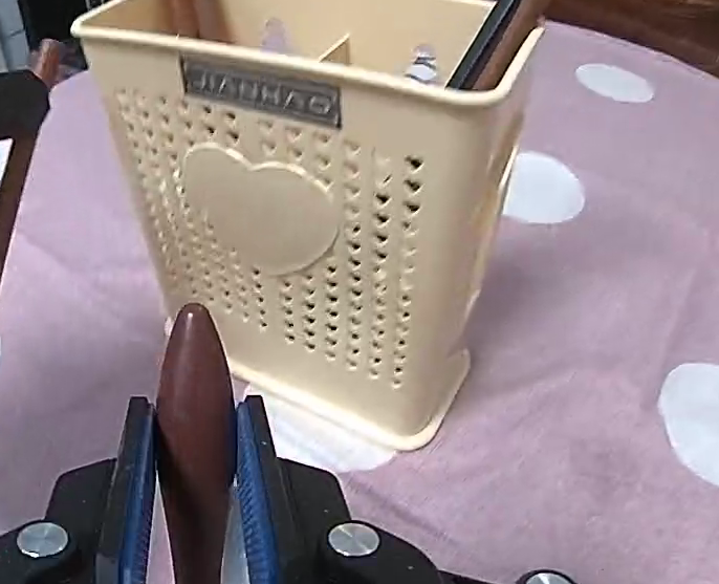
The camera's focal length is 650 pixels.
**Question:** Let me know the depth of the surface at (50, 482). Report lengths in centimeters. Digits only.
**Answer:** 23.2

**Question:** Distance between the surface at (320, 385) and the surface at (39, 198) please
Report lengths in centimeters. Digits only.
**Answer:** 24.0

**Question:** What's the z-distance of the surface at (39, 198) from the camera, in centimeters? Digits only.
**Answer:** 37.1

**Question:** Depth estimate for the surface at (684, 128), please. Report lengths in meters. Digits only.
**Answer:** 0.453

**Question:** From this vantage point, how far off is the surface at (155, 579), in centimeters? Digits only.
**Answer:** 20.8

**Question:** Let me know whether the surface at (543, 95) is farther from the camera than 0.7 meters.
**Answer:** no

